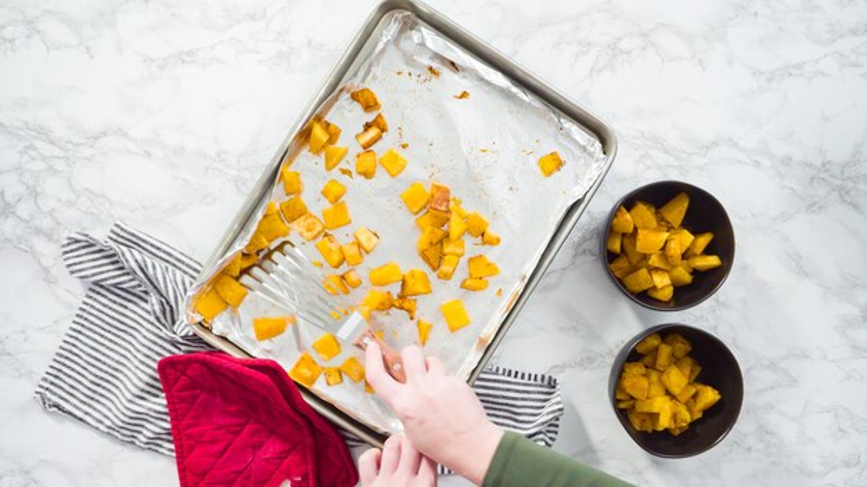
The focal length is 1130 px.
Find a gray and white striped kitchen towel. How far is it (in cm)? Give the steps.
Position in the image: (157, 331)
Endpoints: (69, 327), (560, 410)
Size in the image = √((560 - 69)² + (410 - 327)²) = 498 px
Real size ≈ 51.3 cm
Depth = focal length · real size / size in the image = 1130 · 51.3 / 498 = 116.4 cm
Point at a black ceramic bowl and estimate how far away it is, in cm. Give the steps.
Position in the image: (695, 224)
Endpoints: (671, 181), (694, 305)
Size in the image = √((694 - 671)² + (305 - 181)²) = 126 px
Real size ≈ 12.4 cm
Depth = focal length · real size / size in the image = 1130 · 12.4 / 126 = 111.2 cm
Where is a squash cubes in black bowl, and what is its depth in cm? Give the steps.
Position in the image: (676, 390)
Endpoints: (625, 345), (727, 433)
Size in the image = √((727 - 625)² + (433 - 345)²) = 135 px
Real size ≈ 13.5 cm
Depth = focal length · real size / size in the image = 1130 · 13.5 / 135 = 113.0 cm
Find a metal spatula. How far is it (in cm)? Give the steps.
Position in the image: (313, 302)
Endpoints: (259, 260), (405, 372)
Size in the image = √((405 - 259)² + (372 - 260)²) = 184 px
Real size ≈ 17.8 cm
Depth = focal length · real size / size in the image = 1130 · 17.8 / 184 = 109.3 cm
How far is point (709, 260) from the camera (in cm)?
110.9
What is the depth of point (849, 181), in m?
1.194
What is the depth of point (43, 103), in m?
1.191
